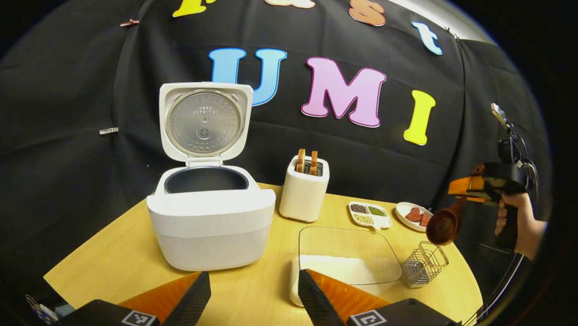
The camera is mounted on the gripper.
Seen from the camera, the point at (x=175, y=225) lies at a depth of 0.249 metres.
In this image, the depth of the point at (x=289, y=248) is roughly 0.453 metres.
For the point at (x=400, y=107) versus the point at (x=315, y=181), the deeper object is the point at (x=400, y=107).
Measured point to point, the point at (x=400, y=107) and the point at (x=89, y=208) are 1.542 metres apart.
